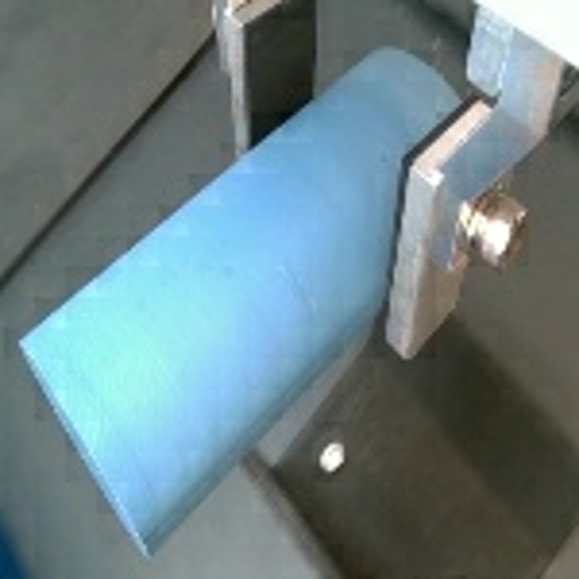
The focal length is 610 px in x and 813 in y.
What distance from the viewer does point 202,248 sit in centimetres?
12.6

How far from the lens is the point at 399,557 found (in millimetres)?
279

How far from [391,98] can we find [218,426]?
0.075 metres

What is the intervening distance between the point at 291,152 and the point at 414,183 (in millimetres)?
36

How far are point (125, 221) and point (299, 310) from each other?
0.299 m

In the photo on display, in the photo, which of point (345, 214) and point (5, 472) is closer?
point (345, 214)

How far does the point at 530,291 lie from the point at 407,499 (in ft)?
0.347

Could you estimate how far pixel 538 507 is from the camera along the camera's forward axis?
0.862 ft

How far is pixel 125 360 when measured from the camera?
0.370 ft

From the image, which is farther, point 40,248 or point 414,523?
point 40,248

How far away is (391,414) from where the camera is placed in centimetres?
30.4

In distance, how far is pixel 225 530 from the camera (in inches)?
12.37

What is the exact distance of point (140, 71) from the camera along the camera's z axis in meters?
0.416

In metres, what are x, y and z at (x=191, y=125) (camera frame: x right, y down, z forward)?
(-0.066, -0.082, 0.415)

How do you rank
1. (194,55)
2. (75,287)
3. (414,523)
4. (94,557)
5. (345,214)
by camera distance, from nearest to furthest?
(345,214), (414,523), (94,557), (75,287), (194,55)

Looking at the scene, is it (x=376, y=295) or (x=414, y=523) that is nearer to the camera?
(x=376, y=295)

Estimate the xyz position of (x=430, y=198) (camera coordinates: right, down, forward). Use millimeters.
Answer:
(26, -12, 113)

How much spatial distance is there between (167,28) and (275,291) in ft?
1.083

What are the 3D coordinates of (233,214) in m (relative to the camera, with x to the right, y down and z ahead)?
(-0.012, -0.012, 0.131)

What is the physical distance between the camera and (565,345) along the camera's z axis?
0.300 metres

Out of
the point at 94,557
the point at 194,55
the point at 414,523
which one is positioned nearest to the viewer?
the point at 414,523

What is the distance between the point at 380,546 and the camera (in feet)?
0.931

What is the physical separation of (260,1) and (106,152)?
0.299 meters
